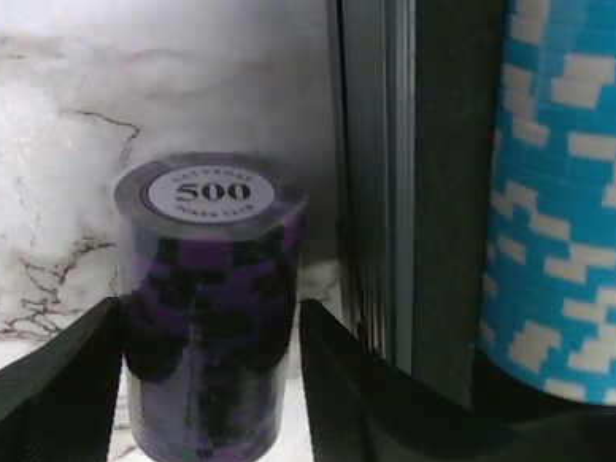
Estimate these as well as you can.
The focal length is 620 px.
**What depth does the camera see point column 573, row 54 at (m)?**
Seen from the camera, point column 573, row 54 lies at a depth of 0.079 m.

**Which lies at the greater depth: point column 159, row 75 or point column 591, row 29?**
Between point column 159, row 75 and point column 591, row 29, the greater distance from the camera belongs to point column 159, row 75.

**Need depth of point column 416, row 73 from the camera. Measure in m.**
The distance between the lens and point column 416, row 73 is 0.086 m.

